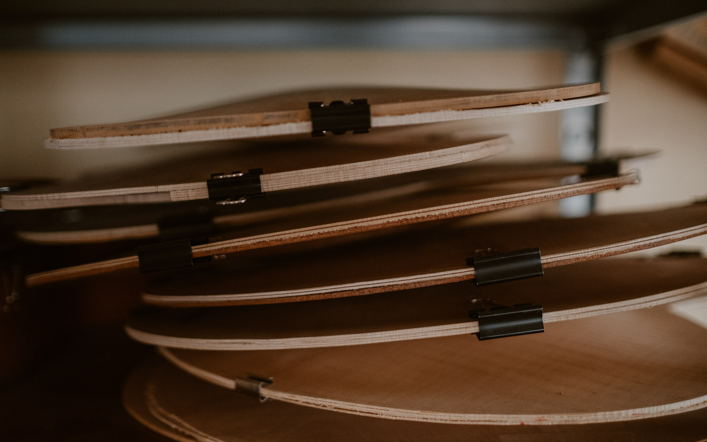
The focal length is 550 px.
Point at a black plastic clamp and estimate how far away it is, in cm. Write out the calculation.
Location: (506, 266)
Edges: (473, 271), (541, 262)
Apparent size = √((541 − 473)² + (271 − 262)²) = 69 px
Actual size ≈ 4.1 cm
Depth = focal length × actual size / apparent size = 550 × 4.1 / 69 = 32.7 cm
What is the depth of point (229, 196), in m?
0.31
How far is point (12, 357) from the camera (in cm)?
44.6
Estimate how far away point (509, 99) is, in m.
0.32
